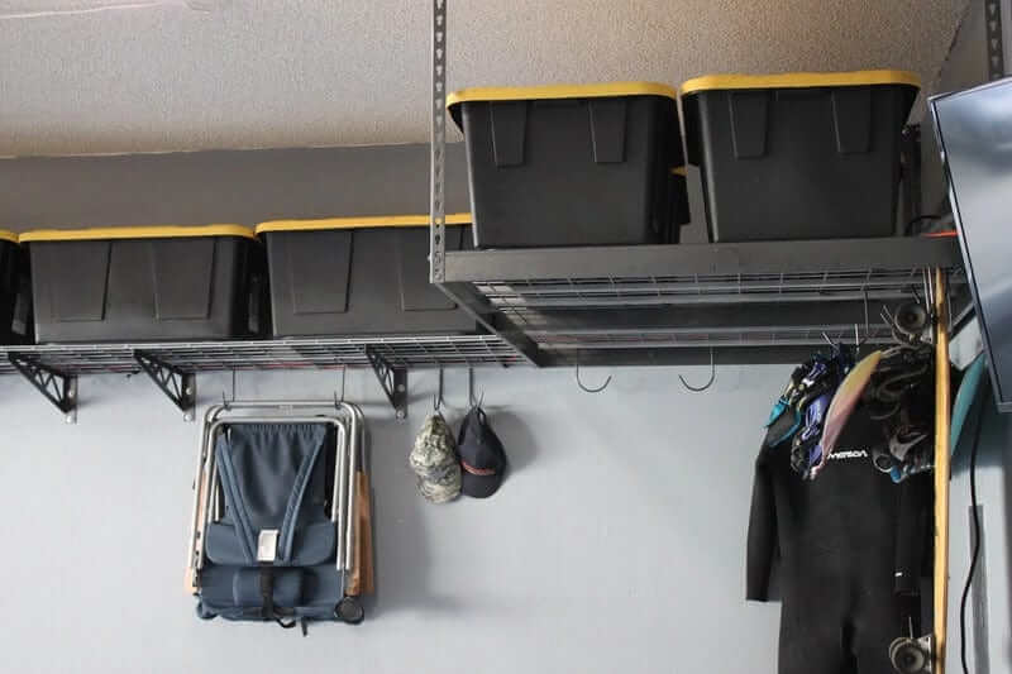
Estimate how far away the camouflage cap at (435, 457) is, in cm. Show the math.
Opposite edges: (428, 415), (445, 503)
True size ≈ 25.8 cm
Size in the image = sqrt((445 - 428)^2 + (503 - 415)^2) = 90 px
Focal length ≈ 1180 px
Depth = focal length * true size / size in the image = 1180 * 25.8 / 90 = 338.3 cm
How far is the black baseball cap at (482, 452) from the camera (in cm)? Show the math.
Opposite edges: (476, 405), (487, 498)
True size ≈ 26.8 cm
Size in the image = sqrt((487 - 476)^2 + (498 - 405)^2) = 94 px
Depth = focal length * true size / size in the image = 1180 * 26.8 / 94 = 336.4 cm
